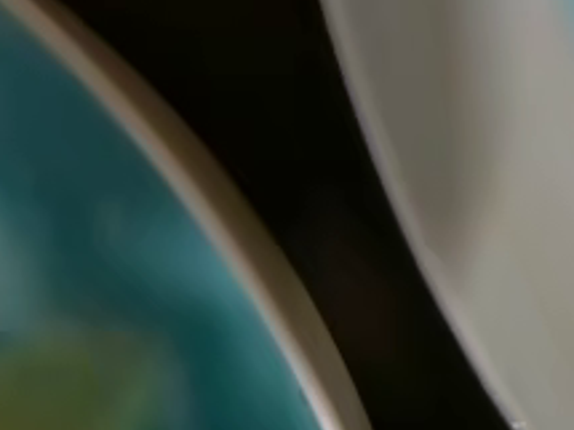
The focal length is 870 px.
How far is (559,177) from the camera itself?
79mm

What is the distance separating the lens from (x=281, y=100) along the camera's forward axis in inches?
3.59

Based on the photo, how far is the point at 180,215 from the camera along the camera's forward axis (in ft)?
0.316

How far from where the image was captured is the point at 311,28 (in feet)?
0.289

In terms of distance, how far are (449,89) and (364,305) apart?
0.024 meters

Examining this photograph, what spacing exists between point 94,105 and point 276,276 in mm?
26

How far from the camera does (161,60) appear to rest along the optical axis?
97mm

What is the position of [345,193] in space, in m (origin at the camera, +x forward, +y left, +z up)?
(0.090, -0.006, 0.002)

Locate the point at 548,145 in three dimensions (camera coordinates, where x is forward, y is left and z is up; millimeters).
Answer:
(79, -24, 6)

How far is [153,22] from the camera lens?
0.316 feet

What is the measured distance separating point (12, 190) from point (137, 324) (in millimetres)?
21

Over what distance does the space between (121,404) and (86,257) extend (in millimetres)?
18

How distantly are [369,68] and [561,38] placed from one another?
0.019m

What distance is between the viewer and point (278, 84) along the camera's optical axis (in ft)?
0.298

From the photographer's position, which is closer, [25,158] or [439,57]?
[439,57]

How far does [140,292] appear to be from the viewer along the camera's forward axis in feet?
0.331

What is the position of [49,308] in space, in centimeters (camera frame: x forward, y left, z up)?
(10.8, 2.8, -1.1)

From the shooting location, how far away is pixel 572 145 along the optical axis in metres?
0.078

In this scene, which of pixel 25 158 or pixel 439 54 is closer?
pixel 439 54
